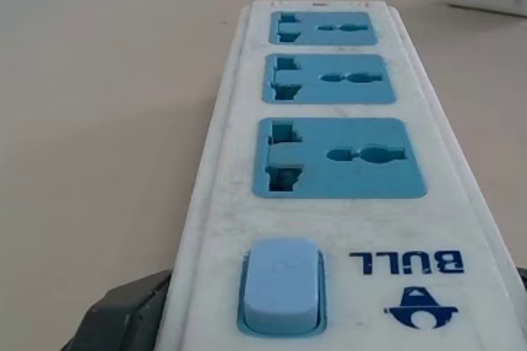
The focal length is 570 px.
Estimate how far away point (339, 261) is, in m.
0.090
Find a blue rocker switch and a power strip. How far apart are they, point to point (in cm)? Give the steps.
Blue rocker switch: at (281, 289), depth ≈ 8.0 cm
Power strip: at (352, 345), depth ≈ 7.7 cm
Gap in the image plane ≈ 1.2 cm
Depth gap = 8.0 - 7.7 = 0.3 cm
Straight-line distance = √(gap in the image plane² + depth gap²) = √(1.2² + 0.3²) = 1.2 cm
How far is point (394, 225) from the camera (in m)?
0.097
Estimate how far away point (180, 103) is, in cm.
20.9
